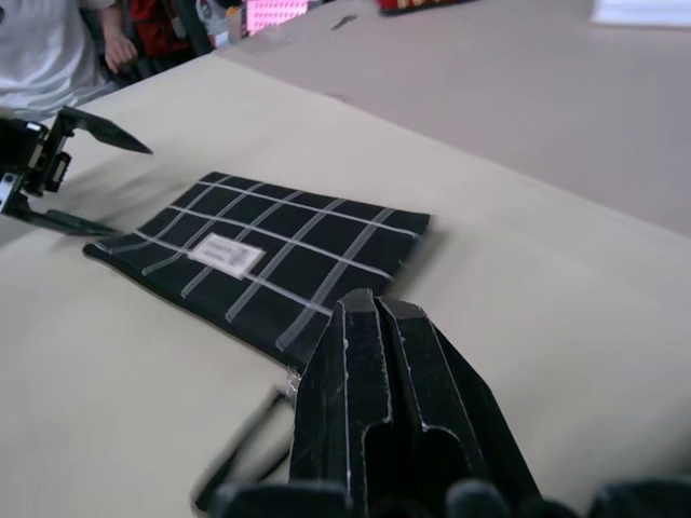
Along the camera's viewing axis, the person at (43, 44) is 1075 mm out.
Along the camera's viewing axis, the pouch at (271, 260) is 274 mm out.
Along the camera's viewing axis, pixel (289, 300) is 246 mm out.
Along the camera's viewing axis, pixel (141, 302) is 295 mm out.
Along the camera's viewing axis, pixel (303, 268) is 261 mm out.
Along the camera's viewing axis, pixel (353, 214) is 293 mm out.
